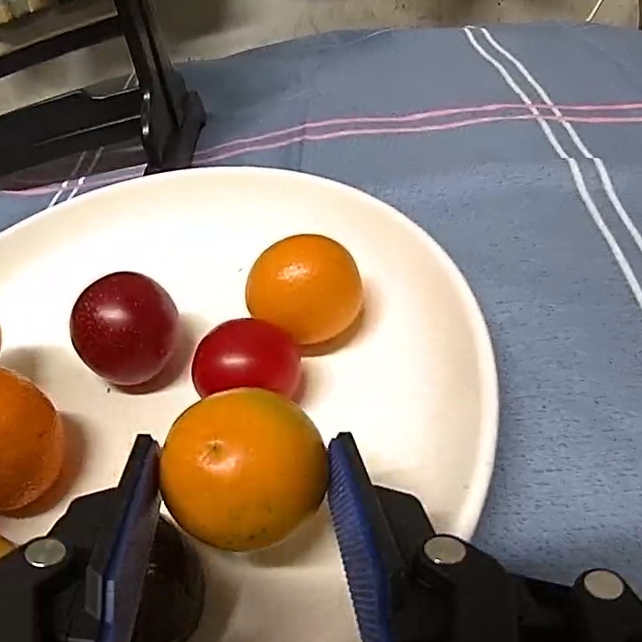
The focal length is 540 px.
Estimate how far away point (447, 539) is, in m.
0.079
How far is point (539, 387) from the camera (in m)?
0.149
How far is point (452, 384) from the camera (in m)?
0.138
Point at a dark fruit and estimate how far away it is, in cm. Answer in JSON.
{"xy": [166, 596], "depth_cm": 11.3}
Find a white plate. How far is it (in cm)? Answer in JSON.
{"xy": [431, 300], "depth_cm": 16.2}
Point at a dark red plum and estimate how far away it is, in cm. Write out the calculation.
Position in the image: (123, 326)
Edges: (85, 287), (166, 368)
Span in the image = √((166 - 85)² + (368 - 287)²) = 115 px
Actual span ≈ 3.9 cm
Distance from the camera = focal length × actual span / span in the image = 540 × 3.9 / 115 = 18.3 cm
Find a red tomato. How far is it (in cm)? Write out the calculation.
Position in the image: (245, 357)
Edges: (192, 358), (300, 359)
Span in the image = √((300 - 192)² + (359 - 358)²) = 108 px
Actual span ≈ 3.2 cm
Distance from the camera = focal length × actual span / span in the image = 540 × 3.2 / 108 = 16.0 cm
